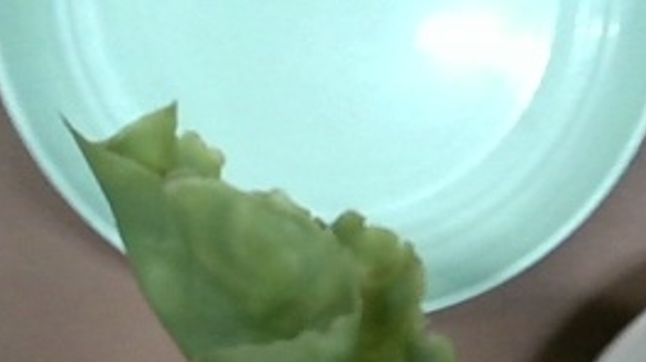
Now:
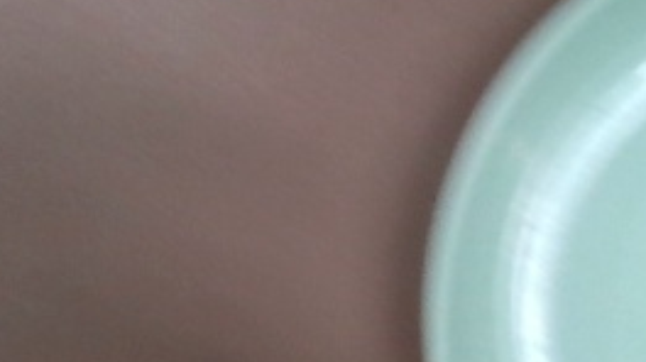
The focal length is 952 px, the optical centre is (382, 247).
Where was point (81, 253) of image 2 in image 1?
out of view
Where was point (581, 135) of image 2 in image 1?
out of view
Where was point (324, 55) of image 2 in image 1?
out of view
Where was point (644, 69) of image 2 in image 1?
out of view
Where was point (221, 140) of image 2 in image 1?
out of view
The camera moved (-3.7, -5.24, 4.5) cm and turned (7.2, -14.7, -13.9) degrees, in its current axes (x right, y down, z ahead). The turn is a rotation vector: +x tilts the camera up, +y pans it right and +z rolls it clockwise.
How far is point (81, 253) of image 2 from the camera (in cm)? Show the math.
Match in image 1: out of view, so can't triangulate
Depth ≈ 25.9 cm
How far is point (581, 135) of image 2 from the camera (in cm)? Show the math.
Match in image 1: out of view, so can't triangulate
Depth ≈ 23.3 cm
